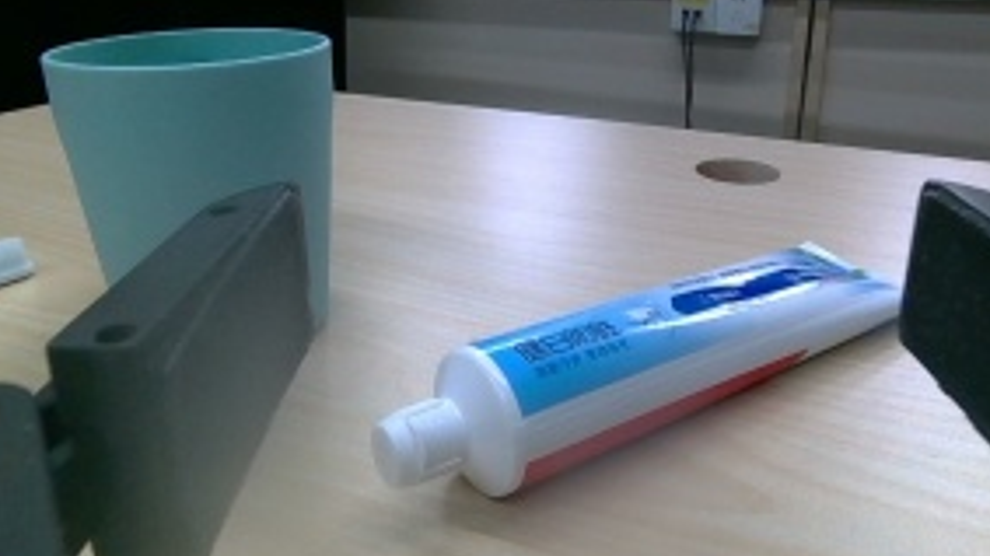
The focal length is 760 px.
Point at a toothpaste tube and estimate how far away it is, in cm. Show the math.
Pixel: (641, 361)
Endpoints: (607, 303), (659, 426)
Span in the image = √((659 - 607)² + (426 - 303)²) = 134 px
Real span ≈ 3.5 cm
Distance = focal length · real span / span in the image = 760 · 3.5 / 134 = 19.9 cm
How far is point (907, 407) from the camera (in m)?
0.228
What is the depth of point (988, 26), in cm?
129.9
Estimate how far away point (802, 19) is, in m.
1.407
